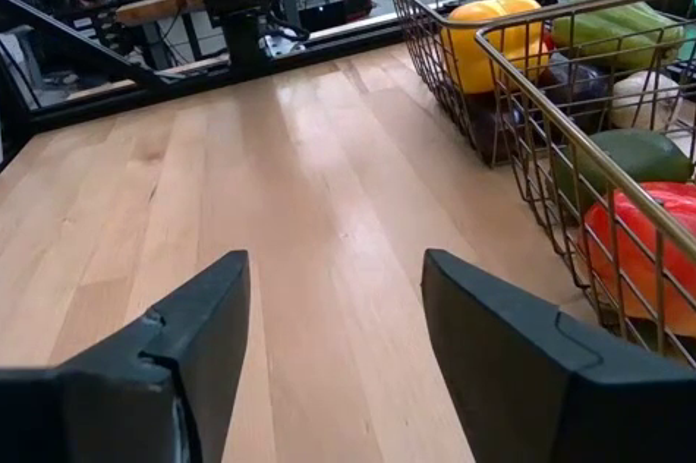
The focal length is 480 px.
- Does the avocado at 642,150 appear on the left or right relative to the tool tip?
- right
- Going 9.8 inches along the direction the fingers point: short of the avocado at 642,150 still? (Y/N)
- N
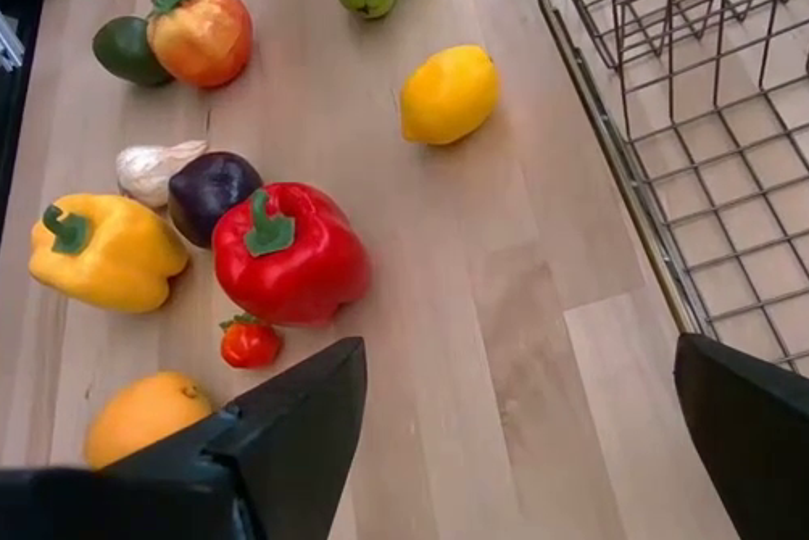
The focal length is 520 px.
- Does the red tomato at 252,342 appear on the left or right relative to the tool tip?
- left
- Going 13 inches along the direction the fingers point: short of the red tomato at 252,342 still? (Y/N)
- N
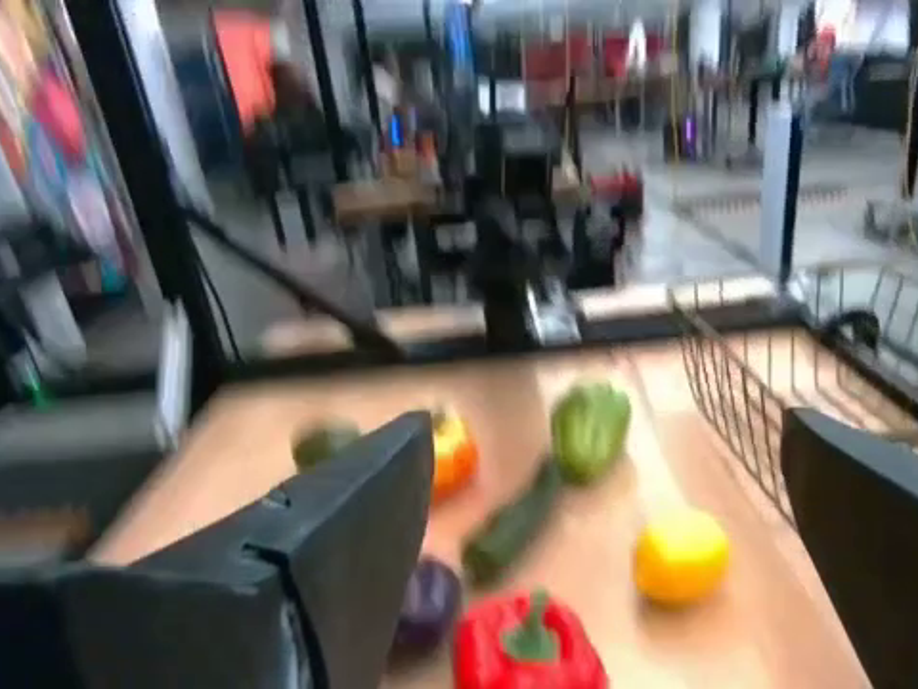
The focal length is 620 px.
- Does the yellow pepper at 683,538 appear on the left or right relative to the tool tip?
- right
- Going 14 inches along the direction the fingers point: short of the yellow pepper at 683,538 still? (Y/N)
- N
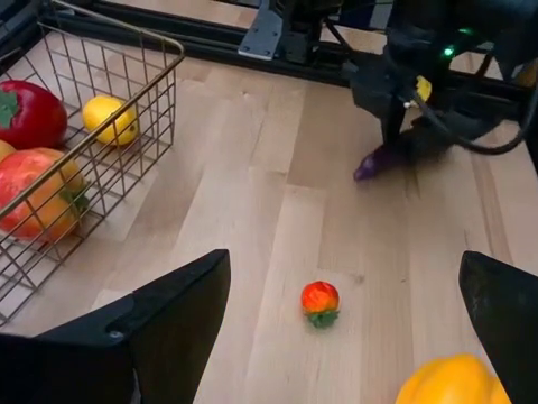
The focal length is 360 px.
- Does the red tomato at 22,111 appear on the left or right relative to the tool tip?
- left
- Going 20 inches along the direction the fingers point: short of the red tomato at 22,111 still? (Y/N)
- N
